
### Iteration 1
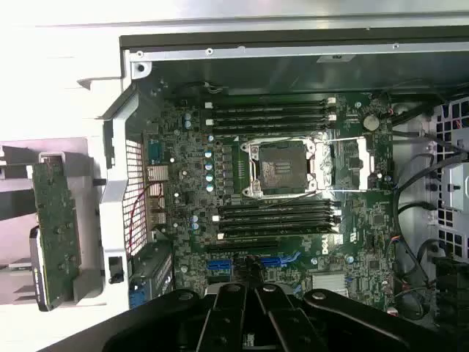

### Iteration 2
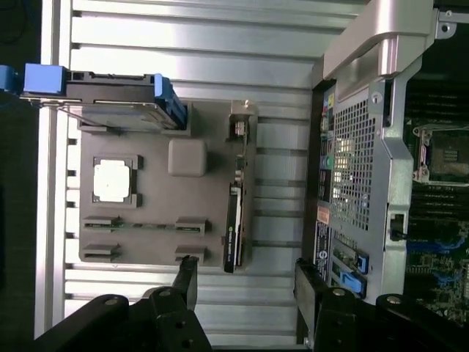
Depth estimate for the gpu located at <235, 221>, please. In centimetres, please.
29.3 cm
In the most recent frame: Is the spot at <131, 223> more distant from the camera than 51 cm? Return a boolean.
false
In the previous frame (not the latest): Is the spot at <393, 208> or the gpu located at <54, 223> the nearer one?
the gpu located at <54, 223>
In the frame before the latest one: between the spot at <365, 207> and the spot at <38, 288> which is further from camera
the spot at <365, 207>
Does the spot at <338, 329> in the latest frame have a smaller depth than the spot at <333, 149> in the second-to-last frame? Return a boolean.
true
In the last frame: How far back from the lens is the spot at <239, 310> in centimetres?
37.9 cm
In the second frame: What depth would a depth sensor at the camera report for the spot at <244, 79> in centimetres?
36.7 cm
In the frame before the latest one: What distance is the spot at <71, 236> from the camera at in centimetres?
34.3 cm
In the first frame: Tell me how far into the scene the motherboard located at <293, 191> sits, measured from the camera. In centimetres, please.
36.0 cm
